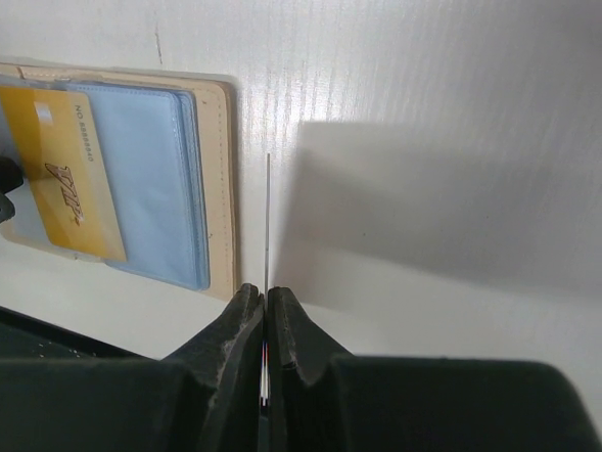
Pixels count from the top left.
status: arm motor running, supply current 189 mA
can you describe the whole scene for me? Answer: two black gripper fingers come up from the bottom and pinch a very thin, flat-looking item over a whitish surface. on the left there's a tan board with a stitched light blue holder and a yellowish card on it. a soft shadow falls across the surface on the right.
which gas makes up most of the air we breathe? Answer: nitrogen
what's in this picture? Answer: a black gripper is holding something thin, seen edge-on, over a pale tabletop, with a gold card on a light blue holder off to the left.
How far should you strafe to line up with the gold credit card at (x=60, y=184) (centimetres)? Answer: 10.5 centimeters to the left.
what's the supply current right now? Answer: the supply current is 189 mA.
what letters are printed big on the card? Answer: vip
